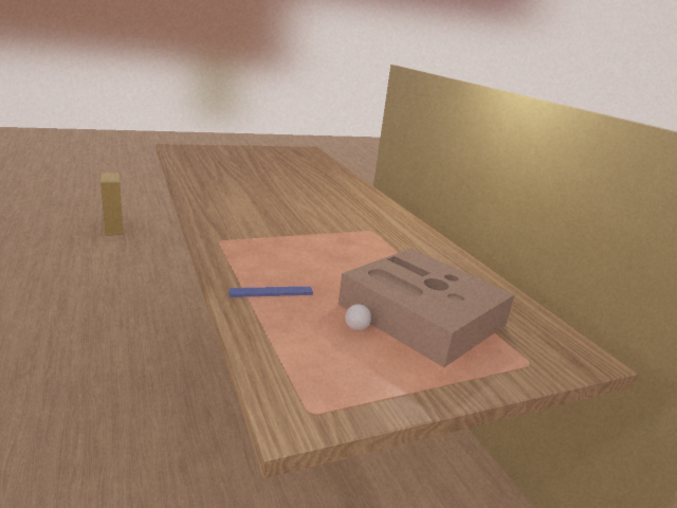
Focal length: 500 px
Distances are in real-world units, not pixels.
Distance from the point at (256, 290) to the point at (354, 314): 185 millimeters
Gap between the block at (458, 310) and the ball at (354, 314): 8 millimeters
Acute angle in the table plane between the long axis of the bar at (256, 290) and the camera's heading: 73 deg
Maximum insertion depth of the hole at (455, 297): 4 millimeters
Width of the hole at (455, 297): 26 millimeters
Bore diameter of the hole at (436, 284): 41 millimeters
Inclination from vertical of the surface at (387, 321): 0 deg
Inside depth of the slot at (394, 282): 7 millimeters
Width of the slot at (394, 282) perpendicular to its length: 37 millimeters
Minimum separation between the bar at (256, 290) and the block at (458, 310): 49 millimeters
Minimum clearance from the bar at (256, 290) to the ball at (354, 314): 97 millimeters
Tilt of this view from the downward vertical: 66 deg
